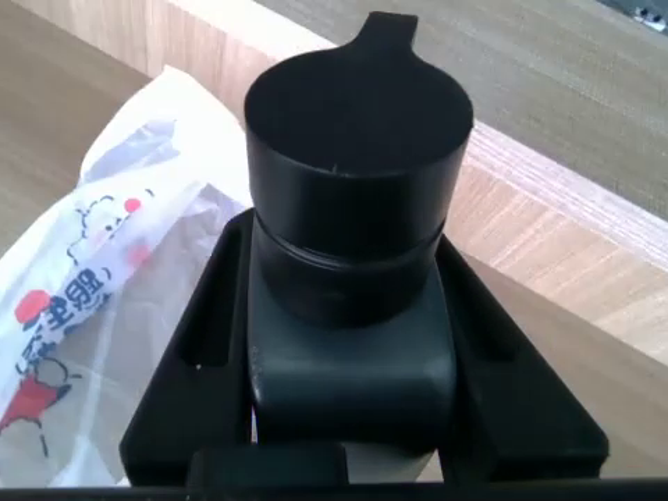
What's the 3D distance the surface at column 2, row 35 to the surface at column 17, row 170, in cm? No need to be exact.
20 cm
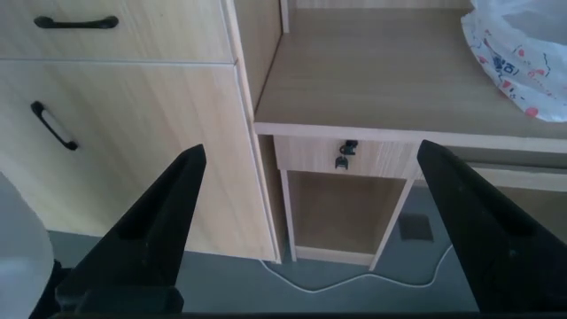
What's the 3D distance the open cubby at pixel column 341, row 217 to the surface at column 192, row 304, in cm? No need to be exact.
55 cm
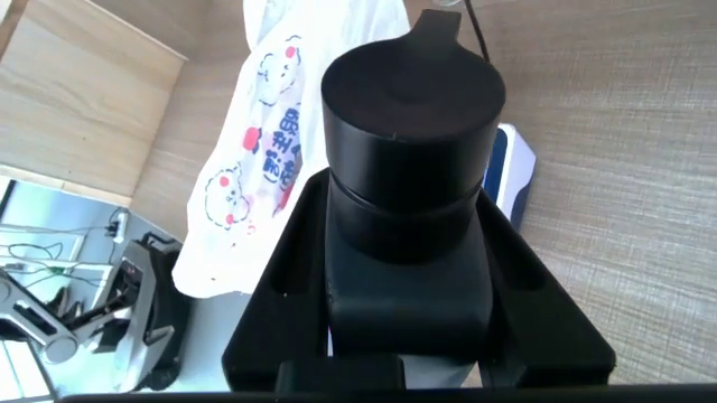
What's the 3D distance the surface at column 650, row 206 to the smooth black cap at pixel column 409, row 146, in cm? No need to be exact.
28 cm
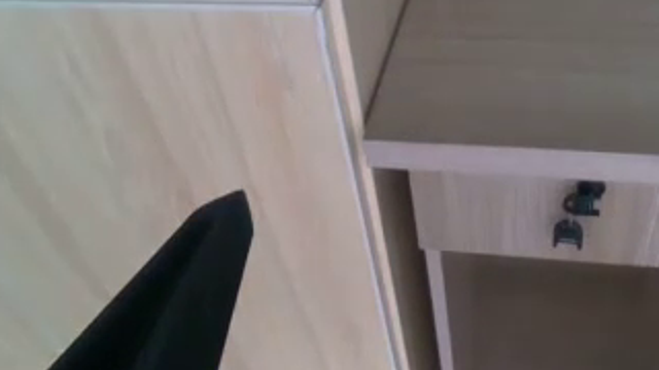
What's the 3D distance the surface at column 274, row 251 to the surface at column 64, row 64, in cm? No need to be exact.
22 cm
